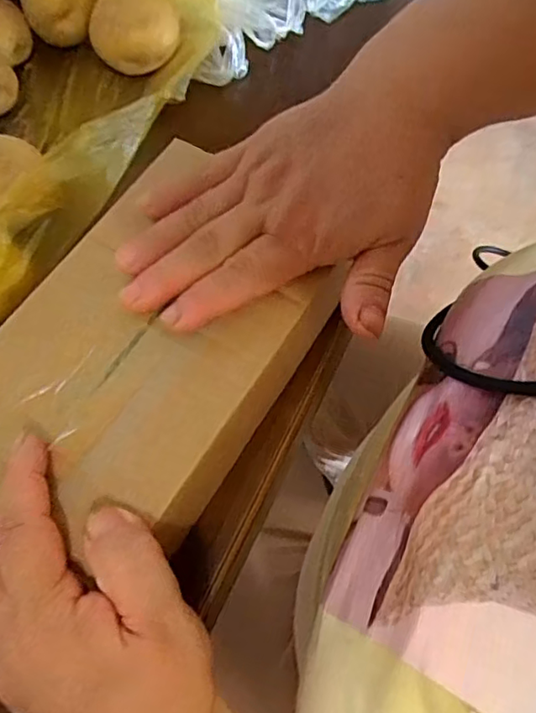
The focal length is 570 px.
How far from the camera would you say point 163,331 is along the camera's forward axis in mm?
266

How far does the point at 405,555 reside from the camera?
0.20m

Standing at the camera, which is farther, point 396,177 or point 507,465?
point 396,177

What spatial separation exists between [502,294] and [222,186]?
0.455 ft

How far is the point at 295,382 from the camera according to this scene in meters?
0.33

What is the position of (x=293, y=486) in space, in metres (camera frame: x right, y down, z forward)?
(0.049, 0.236, 1.025)

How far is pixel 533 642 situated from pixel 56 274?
9.83 inches

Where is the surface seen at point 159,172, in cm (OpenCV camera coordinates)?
(-5.4, -9.3, 29.4)

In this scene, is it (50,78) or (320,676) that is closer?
(320,676)

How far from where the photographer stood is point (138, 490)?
238mm

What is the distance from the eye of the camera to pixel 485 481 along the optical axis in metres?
0.19

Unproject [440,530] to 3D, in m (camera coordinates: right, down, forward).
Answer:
(0.059, 0.060, 0.190)

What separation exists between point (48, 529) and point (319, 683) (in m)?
0.12

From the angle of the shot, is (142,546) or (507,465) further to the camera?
(142,546)

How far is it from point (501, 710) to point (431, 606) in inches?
1.29

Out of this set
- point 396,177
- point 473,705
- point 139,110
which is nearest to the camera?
point 473,705

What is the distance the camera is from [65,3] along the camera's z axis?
0.42m

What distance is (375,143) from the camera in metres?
0.25

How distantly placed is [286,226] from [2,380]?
14.2cm

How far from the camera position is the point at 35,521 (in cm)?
21.6

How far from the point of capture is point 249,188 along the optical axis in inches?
10.37

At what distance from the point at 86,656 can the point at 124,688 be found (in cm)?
1.7

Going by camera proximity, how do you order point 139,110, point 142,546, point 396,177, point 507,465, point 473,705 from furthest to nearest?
point 139,110, point 396,177, point 142,546, point 507,465, point 473,705
